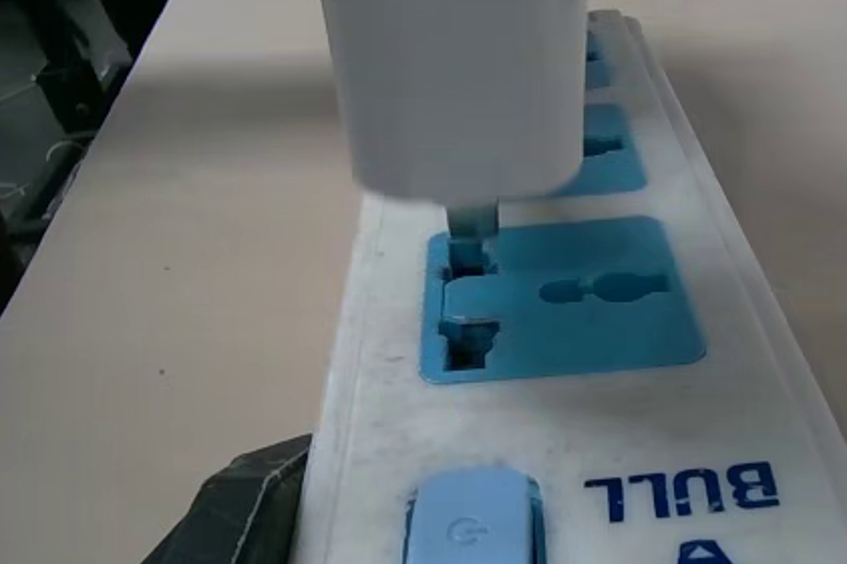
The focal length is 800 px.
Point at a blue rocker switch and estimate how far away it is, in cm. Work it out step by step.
Location: (471, 560)
Endpoints: (403, 561), (540, 561)
Size in the image = 540 - 403 = 137 px
Physical size ≈ 1.1 cm
Depth = focal length · physical size / size in the image = 800 · 1.1 / 137 = 6.4 cm
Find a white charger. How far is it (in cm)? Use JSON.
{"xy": [455, 37], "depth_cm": 6.5}
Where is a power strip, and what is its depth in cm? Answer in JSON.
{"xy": [576, 411], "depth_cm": 8.0}
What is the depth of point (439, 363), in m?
0.087
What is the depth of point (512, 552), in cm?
6.6
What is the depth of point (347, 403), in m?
0.084
